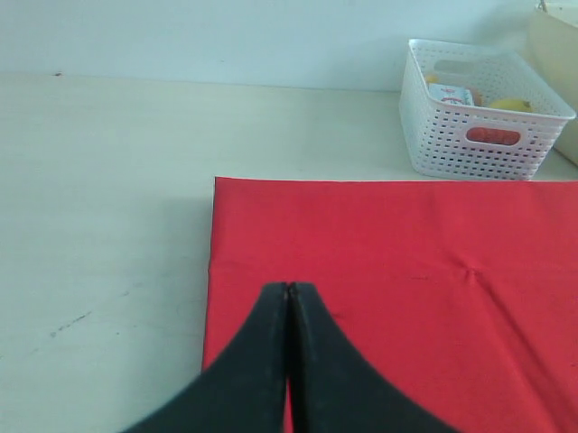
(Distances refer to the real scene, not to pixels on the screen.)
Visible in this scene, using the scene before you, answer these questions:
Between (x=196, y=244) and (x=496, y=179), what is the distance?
1.078 feet

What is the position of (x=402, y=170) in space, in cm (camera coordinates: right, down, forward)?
(12.9, -3.0, 50.0)

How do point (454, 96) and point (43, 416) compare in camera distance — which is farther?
point (454, 96)

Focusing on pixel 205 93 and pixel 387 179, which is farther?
pixel 205 93

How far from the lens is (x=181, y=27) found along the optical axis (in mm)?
609

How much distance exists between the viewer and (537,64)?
0.581 meters

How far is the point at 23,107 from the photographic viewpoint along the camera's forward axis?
1.809ft

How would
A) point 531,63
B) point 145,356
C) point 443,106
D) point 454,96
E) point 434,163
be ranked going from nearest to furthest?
point 145,356 < point 443,106 < point 434,163 < point 454,96 < point 531,63

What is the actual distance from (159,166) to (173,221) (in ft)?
0.311

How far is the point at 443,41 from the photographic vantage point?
0.638 meters

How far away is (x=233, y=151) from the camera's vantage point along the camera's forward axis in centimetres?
50.7

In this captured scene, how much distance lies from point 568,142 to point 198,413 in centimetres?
60.5

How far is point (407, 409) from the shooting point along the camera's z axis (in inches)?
2.52

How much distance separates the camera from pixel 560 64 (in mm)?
544

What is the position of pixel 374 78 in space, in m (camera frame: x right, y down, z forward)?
(0.130, -0.176, 0.667)

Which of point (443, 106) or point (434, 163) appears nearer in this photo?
point (443, 106)

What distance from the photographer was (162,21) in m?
0.602

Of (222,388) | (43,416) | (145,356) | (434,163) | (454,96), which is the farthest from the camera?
(454,96)

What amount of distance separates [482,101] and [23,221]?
565 mm

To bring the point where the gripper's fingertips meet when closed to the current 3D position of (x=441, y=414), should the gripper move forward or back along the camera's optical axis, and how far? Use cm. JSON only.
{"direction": "forward", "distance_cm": 14.4}

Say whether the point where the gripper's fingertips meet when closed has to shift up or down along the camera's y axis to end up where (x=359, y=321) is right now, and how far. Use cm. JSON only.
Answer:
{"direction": "down", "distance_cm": 5.6}

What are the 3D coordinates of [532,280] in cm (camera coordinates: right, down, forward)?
(19.6, 6.7, 35.8)

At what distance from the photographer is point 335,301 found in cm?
32.6

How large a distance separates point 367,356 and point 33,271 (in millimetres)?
255

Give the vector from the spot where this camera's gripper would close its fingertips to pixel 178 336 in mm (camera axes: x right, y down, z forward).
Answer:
(-76, 64, 185)

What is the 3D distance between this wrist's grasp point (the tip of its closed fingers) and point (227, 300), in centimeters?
20.3

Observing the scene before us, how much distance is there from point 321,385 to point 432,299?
287 mm
